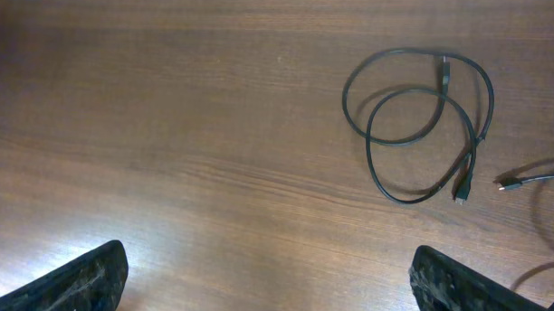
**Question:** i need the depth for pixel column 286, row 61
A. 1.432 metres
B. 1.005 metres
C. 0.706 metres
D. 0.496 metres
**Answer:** D

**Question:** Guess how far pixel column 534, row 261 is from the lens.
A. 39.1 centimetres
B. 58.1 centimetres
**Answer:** A

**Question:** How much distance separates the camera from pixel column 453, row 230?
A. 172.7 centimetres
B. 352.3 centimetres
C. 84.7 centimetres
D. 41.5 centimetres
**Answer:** D

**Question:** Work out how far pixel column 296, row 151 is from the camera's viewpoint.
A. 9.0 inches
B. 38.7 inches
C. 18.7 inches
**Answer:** C

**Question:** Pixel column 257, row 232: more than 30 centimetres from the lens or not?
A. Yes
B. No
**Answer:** A

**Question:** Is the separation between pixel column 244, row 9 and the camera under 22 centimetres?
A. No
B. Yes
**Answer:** A

